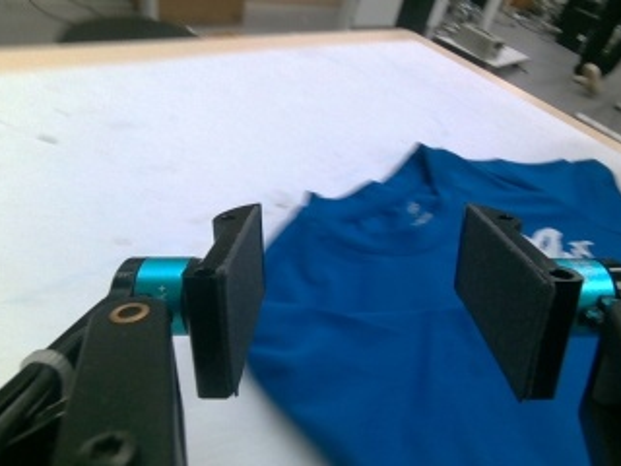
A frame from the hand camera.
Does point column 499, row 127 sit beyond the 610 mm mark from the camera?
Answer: no
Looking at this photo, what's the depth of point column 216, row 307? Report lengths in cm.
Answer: roughly 7.6 cm
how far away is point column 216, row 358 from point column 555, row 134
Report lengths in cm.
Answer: roughly 50.5 cm
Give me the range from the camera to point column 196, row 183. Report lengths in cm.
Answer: roughly 26.6 cm
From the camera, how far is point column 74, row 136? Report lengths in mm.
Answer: roughly 273 mm
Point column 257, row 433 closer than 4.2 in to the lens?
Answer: no
